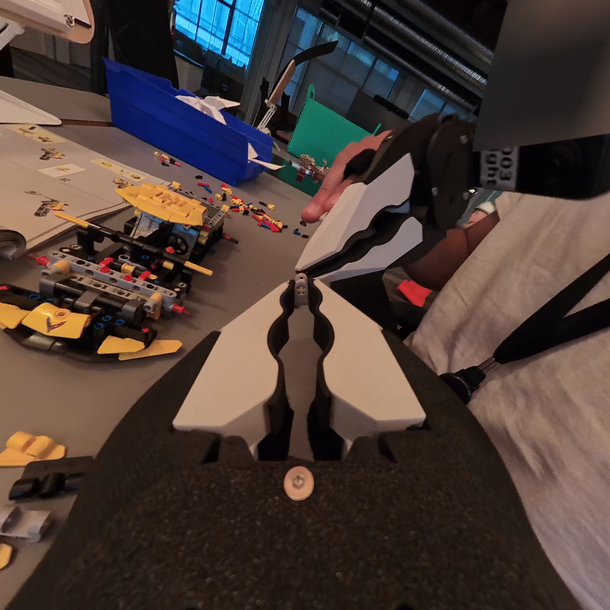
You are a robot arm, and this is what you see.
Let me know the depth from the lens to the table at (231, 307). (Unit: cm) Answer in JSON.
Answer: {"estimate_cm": 26.5}
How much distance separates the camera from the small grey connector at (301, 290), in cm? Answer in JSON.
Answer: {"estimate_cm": 13.6}
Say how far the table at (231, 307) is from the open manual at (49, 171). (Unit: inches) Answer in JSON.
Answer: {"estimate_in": 10.9}
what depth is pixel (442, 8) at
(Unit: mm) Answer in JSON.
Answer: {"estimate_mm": 3873}
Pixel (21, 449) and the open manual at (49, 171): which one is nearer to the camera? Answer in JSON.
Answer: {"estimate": "pixel (21, 449)"}
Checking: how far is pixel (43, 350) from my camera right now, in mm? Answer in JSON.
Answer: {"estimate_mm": 159}
